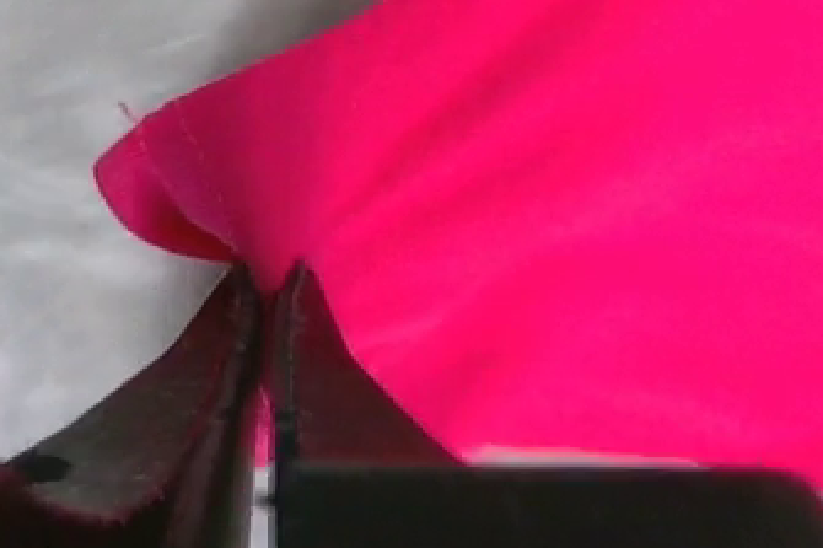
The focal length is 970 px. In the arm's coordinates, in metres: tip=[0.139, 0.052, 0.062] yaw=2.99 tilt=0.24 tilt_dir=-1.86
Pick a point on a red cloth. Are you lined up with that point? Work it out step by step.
Red cloth: at (691, 173)
Going straight down, the gripper lands at: (270, 212)
Error right in the picture ~ 0.087 m
Error up in the picture ~ -0.017 m, after correcting for the viewing angle (in raw pixels, the point is above the landing spot)
Picture right, in the arm's axes = (cos(yaw), sin(yaw)) = (cos(2.99), sin(2.99)) = (-0.989, 0.151)
Picture up, in the arm's axes = (-sin(yaw), cos(yaw)) = (-0.151, -0.989)
Move = error right * picture right + error up * picture up = 0.087 * (-0.989, 0.151) + (-0.017) * (-0.151, -0.989) = (-0.083, 0.030) m
Goal = tip + move = (0.139, 0.052) + (-0.083, 0.030) = (0.056, 0.082) m
Length of the move = sqrt((-0.083)**2 + 0.030**2) = 0.088 m
Lined up (within 0.02 m)? 0.088 >= 0.02, so no
